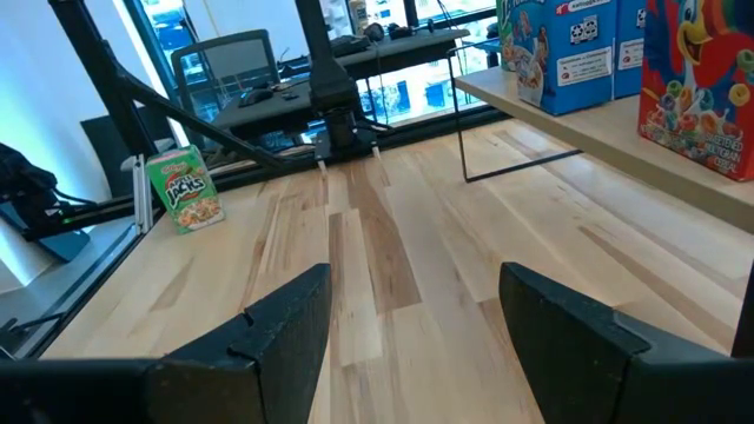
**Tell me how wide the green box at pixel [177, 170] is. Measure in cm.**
7.7

